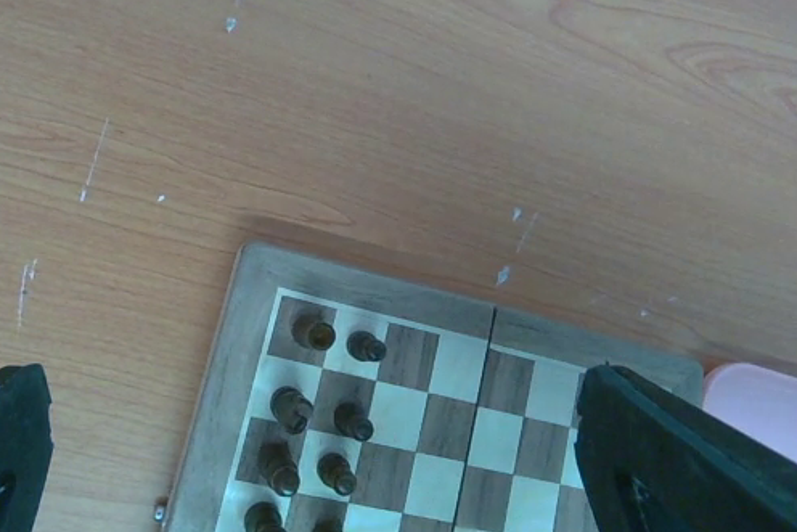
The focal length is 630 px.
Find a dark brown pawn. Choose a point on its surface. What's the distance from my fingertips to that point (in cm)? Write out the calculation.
Where the fingertips would meet: at (315, 404), depth ~ 9.5 cm
Dark brown pawn: at (333, 468), depth ~ 30.6 cm
Forward = object depth - fingertip depth = 30.6 - 9.5 = 21.1 cm
Right of the fingertips ~ 1.0 cm
Down from the fingertips ~ 10.7 cm
Distance = sqrt(forward**2 + right**2 + down**2) = sqrt(21.1**2 + 1.0**2 + 10.7**2) = 23.7 cm
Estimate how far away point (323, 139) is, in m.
0.364
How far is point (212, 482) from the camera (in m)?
0.301
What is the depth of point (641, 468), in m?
0.077
